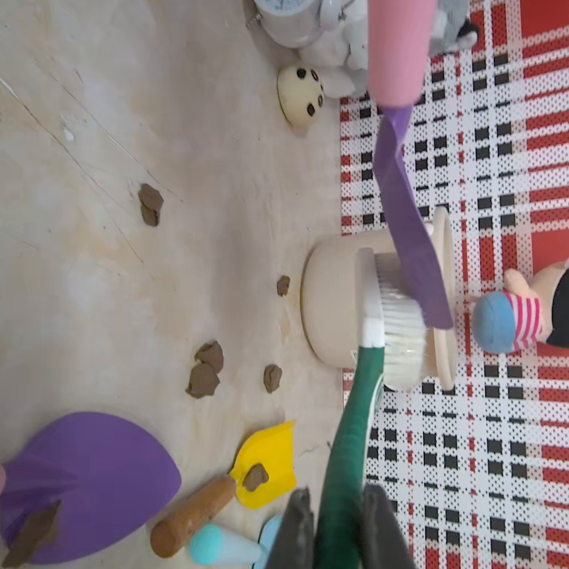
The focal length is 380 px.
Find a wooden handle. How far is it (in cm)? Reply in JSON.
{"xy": [170, 535], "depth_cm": 24.6}
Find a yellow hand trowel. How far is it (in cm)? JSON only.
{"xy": [261, 479], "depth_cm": 37.5}
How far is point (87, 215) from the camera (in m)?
0.231
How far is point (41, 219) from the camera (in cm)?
20.7
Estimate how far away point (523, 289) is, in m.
0.493
